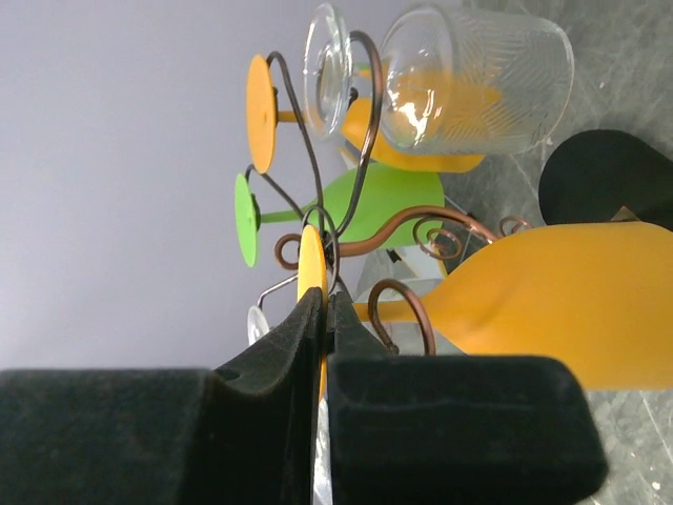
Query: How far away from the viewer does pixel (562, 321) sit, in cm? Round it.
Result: 17 cm
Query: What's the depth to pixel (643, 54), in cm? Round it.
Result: 37 cm
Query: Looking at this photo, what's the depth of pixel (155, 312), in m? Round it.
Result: 0.82 m
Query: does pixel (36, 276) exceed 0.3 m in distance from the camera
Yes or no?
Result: yes
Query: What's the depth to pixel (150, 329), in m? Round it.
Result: 0.85 m
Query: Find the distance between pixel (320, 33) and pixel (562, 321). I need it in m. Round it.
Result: 0.16 m
